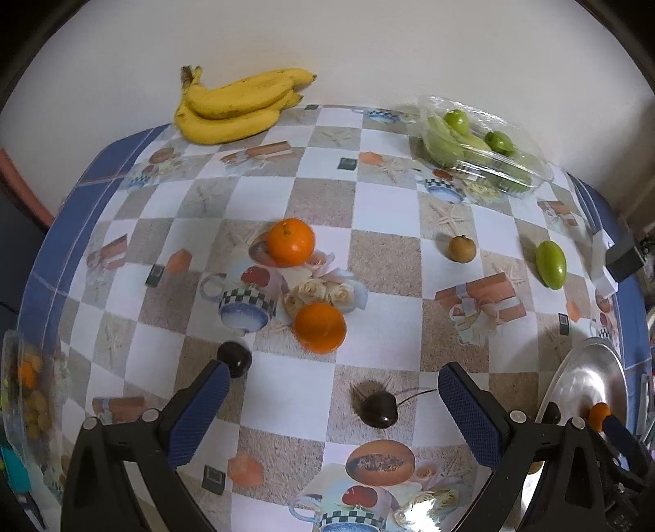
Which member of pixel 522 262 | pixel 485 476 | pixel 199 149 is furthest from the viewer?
pixel 199 149

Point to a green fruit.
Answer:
[551,264]

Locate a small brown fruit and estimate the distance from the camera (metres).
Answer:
[461,247], 0.202 metres

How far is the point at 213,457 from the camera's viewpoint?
0.153 m

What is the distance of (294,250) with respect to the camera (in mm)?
195

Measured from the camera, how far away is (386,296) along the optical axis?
207 millimetres

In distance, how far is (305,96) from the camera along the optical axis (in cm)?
32.7

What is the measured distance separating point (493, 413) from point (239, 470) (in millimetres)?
183

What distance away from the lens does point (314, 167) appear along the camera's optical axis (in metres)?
0.265

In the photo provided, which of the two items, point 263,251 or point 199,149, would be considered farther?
point 199,149

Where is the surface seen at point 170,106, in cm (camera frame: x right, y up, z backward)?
(-31.9, 35.8, -32.0)

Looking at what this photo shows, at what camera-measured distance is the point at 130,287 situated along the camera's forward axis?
211 mm

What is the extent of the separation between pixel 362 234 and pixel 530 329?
196 millimetres

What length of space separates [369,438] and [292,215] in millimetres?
211

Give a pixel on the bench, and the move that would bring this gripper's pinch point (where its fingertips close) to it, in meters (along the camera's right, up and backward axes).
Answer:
(385, 213), offset (0.053, 0.109, -0.109)

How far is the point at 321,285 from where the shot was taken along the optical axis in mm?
211

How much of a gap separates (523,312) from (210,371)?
0.265m

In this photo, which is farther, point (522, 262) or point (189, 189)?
point (189, 189)

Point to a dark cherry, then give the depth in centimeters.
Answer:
[380, 409], 15.6 centimeters

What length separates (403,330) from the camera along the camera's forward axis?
7.70 inches

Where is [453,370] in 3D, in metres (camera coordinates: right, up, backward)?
(0.052, -0.035, -0.094)
